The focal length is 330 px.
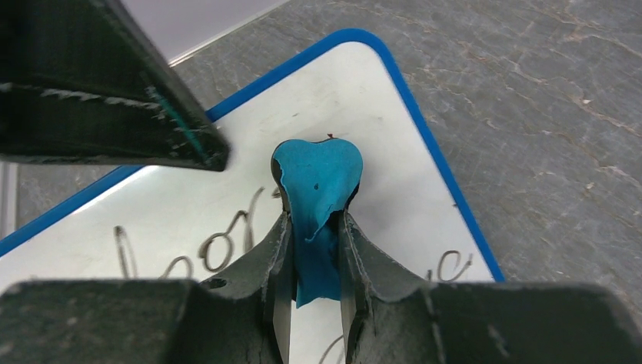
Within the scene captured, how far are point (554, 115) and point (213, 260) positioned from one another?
295 mm

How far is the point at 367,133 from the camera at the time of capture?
15.3 centimetres

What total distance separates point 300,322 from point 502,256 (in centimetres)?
16.4

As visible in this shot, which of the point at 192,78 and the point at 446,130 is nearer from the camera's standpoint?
the point at 446,130

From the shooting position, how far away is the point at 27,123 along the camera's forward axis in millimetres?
109

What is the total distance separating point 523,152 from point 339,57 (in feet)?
0.677

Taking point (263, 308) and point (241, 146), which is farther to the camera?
point (241, 146)

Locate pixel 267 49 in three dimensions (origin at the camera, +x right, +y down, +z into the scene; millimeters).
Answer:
(-64, -158, 395)

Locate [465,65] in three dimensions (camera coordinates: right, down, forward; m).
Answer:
(0.141, -0.113, 0.322)

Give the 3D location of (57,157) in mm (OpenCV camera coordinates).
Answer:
(-89, -8, 110)

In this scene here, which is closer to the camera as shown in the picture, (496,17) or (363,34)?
(363,34)

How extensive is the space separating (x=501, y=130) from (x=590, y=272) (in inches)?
4.93

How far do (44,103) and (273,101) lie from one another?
0.079 m

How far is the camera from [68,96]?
11.1cm

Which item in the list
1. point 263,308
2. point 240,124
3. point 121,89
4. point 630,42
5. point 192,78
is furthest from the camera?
point 192,78

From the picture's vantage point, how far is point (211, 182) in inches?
5.72

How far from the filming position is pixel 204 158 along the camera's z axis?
0.141 m

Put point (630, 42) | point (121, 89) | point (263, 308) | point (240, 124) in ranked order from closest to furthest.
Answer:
point (263, 308)
point (121, 89)
point (240, 124)
point (630, 42)

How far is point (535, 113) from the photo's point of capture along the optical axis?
0.936 feet

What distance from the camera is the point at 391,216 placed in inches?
6.40

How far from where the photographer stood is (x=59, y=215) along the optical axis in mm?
137

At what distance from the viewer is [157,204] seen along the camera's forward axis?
0.143 metres

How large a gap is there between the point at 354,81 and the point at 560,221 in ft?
0.669
